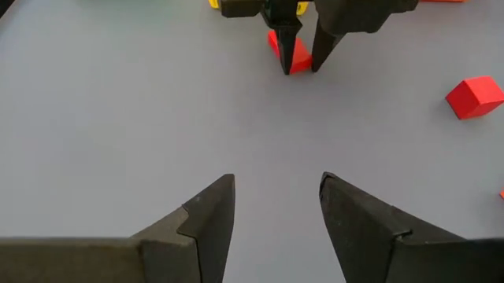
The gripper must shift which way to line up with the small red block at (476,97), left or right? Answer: right
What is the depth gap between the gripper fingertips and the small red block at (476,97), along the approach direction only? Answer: ~5.8 inches
